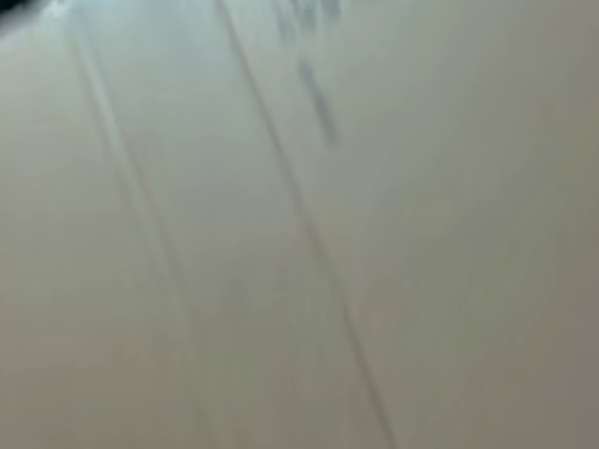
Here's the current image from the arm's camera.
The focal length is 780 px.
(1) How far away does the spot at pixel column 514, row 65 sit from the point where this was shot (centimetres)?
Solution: Roughly 64.4 cm.
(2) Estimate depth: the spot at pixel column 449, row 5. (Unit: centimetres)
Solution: The camera is 65.6 cm from the spot at pixel column 449, row 5.
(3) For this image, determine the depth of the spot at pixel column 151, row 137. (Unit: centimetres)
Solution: 71.3 cm, roughly.
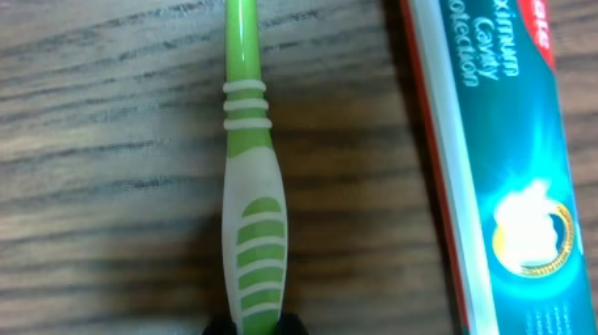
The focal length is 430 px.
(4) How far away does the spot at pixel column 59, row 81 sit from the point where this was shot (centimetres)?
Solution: Roughly 8.2 cm.
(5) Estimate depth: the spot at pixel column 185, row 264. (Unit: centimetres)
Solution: The camera is 9.3 cm from the spot at pixel column 185, row 264.
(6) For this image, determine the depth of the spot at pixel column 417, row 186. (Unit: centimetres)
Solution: 9.6 cm, roughly.
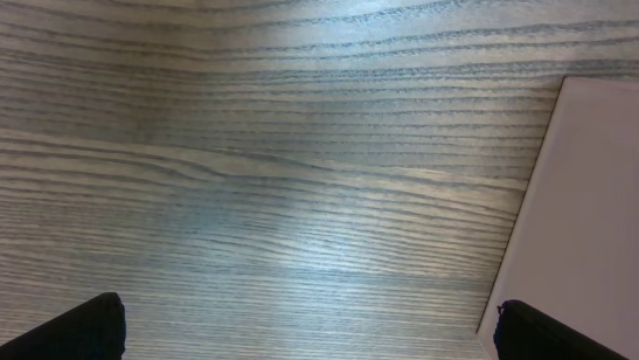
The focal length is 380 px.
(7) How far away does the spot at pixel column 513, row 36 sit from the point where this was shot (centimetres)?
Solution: Roughly 19.3 cm.
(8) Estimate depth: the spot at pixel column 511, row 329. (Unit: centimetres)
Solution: The camera is 9.0 cm from the spot at pixel column 511, row 329.
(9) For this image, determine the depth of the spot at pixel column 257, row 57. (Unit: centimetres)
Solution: 18.6 cm, roughly.
